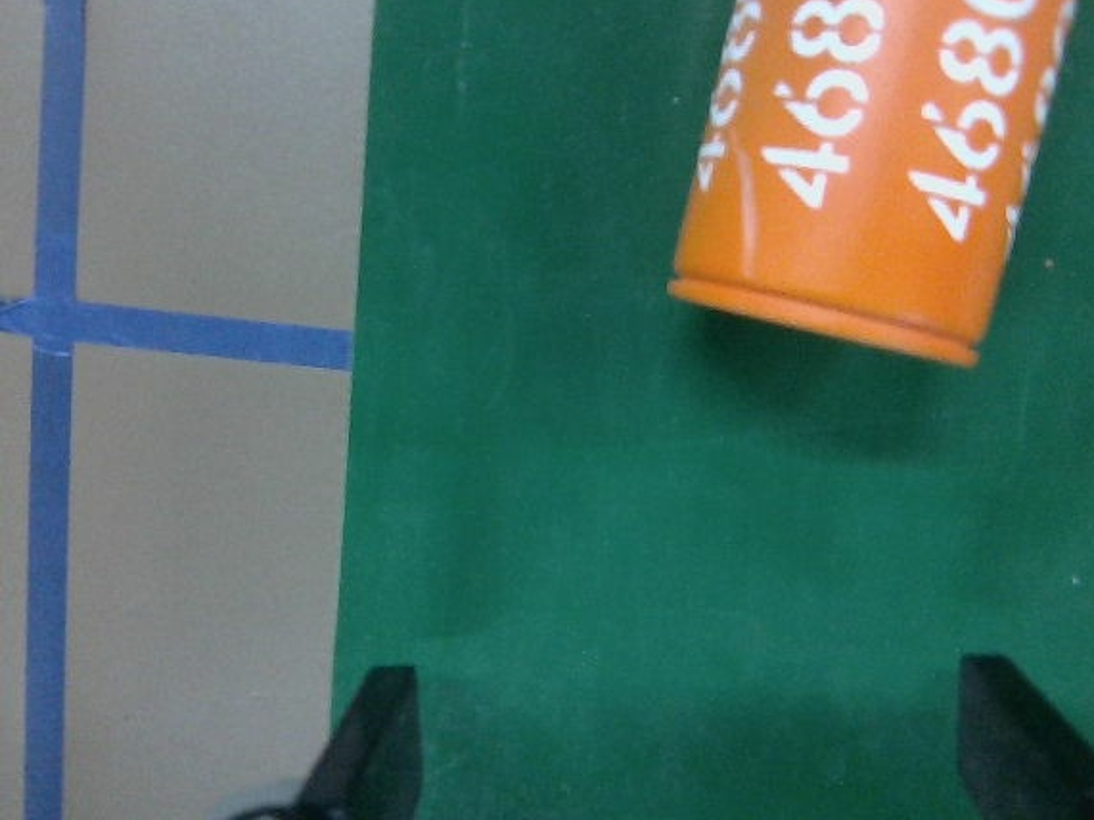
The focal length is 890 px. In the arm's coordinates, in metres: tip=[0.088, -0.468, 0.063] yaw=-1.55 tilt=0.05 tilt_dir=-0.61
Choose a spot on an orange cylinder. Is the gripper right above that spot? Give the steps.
Orange cylinder: at (901, 25)
Where the gripper would land: (682, 681)
Gap right in the picture: about 0.027 m
Gap up in the picture: about 0.103 m
Picture right, in the arm's axes = (cos(yaw), sin(yaw)) = (cos(-1.55), sin(-1.55)) = (0.021, -1.000)
Picture up, in the arm's axes = (-sin(yaw), cos(yaw)) = (1.000, 0.021)
Move = gap right * picture right + gap up * picture up = 0.027 * (0.021, -1.000) + 0.103 * (1.000, 0.021) = (0.104, -0.025) m
Goal = tip + move = (0.088, -0.468) + (0.104, -0.025) = (0.192, -0.493) m
Distance to move = sqrt(0.104^2 + (-0.025)^2) = 0.107 m
Lined up (within 0.02 m)? 0.107 >= 0.02, so no
